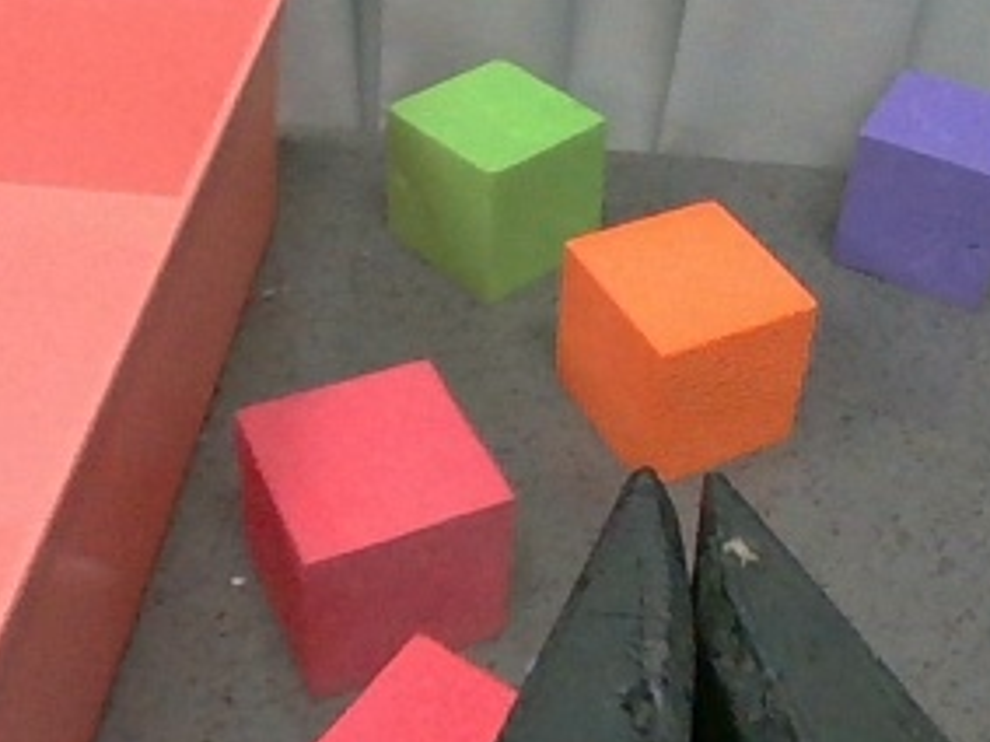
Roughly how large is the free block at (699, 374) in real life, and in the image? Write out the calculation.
Real span ≈ 8.4 cm
Edges: (652, 218), (725, 460)
Span in the image = √((725 - 652)² + (460 - 218)²) = 253 px
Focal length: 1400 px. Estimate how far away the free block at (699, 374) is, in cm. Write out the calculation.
Distance from the camera = focal length · real span / span in the image = 1400 · 8.4 / 253 = 46.5 cm
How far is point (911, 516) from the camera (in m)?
0.46
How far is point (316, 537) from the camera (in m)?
0.36
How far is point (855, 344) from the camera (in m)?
0.53
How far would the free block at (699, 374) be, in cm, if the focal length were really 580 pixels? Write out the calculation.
Distance from the camera = focal length · real span / span in the image = 580 · 8.4 / 253 = 19.3 cm
